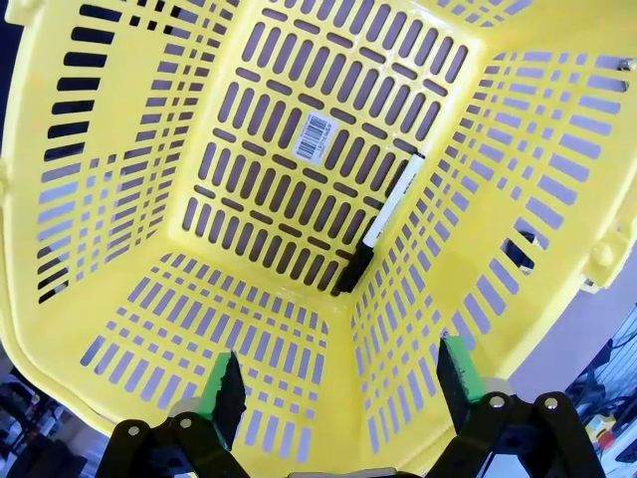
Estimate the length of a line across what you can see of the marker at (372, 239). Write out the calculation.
Physical size ≈ 14.0 cm
Endpoints: (342, 291), (423, 155)
Size in the image = √((423 − 342)² + (291 − 155)²) = 158 px
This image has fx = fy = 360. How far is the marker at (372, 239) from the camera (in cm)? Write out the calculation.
Depth = focal length × physical size / size in the image = 360 × 14.0 / 158 = 31.9 cm
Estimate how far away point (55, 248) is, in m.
0.174
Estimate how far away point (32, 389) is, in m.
1.743
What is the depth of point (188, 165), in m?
0.294
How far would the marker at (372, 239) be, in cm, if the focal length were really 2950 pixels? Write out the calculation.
Depth = focal length × physical size / size in the image = 2950 × 14.0 / 158 = 261.4 cm
